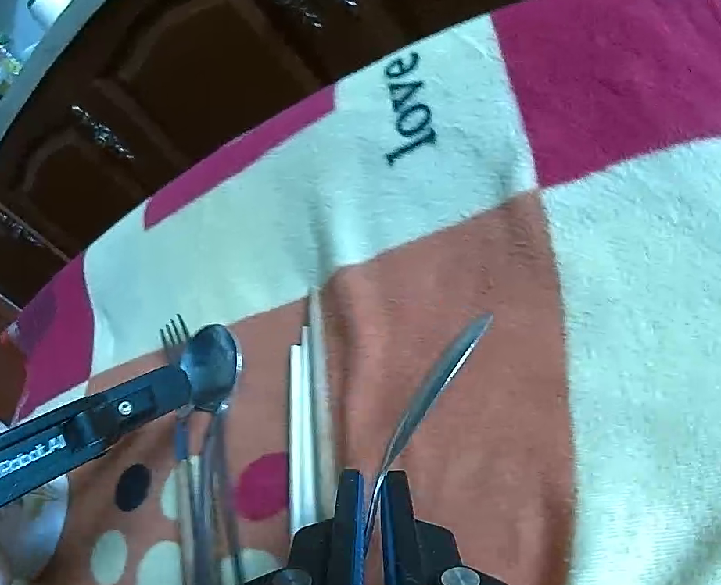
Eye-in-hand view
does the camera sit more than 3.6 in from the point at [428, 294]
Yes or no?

Yes.

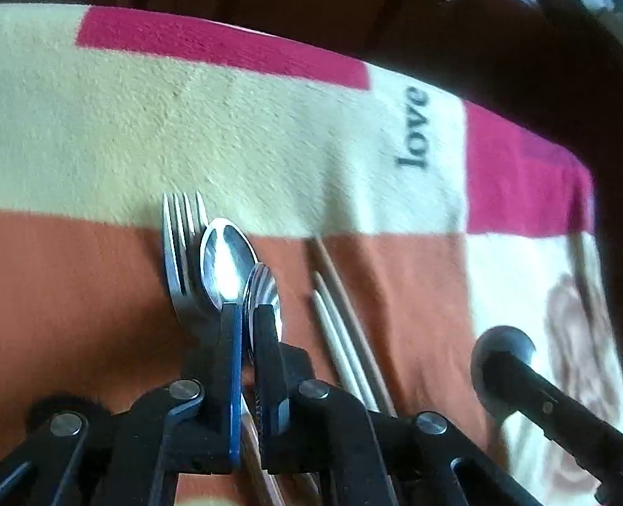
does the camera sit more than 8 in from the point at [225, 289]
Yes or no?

No.

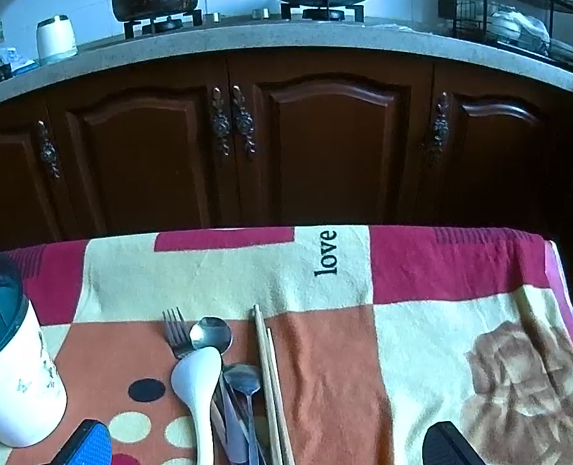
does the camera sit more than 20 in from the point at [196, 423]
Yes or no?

No.

